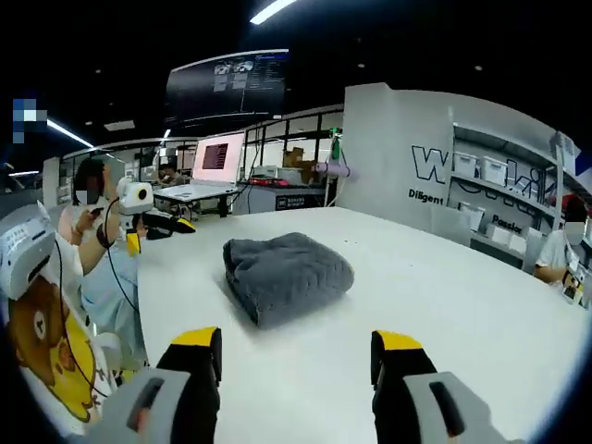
Looking through the camera, the spot at pixel [237, 83] is about 56.7 cm away.
From the lens, the spot at pixel [219, 117] is about 63.2 cm away.
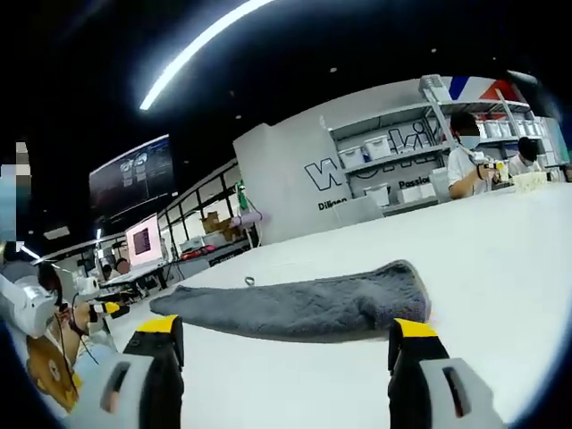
Looking through the camera, the spot at pixel [432, 225] is about 49.7 cm away.
From the lens, the spot at pixel [364, 121] is about 191.3 cm away.
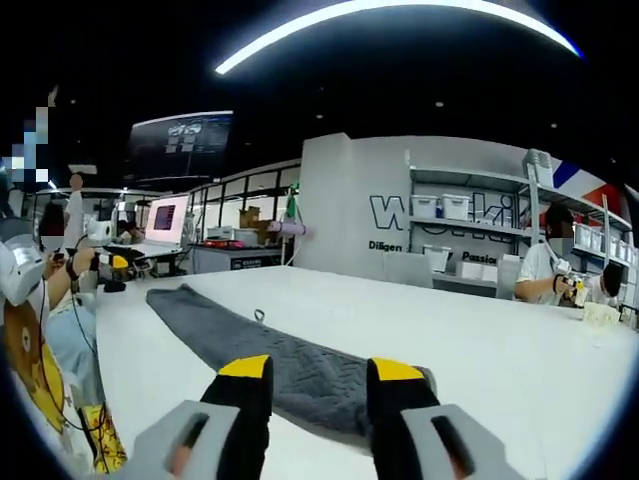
Looking through the camera, the spot at pixel [368, 230] is about 266.6 cm away.
From the lens, the spot at pixel [418, 157] is about 237.8 cm away.
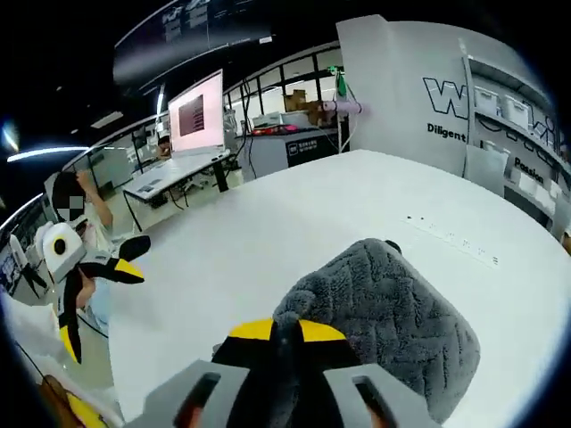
Looking through the camera, the spot at pixel [422, 222] is about 31.5 cm away.
From the lens, the spot at pixel [280, 192] is about 49.9 cm away.
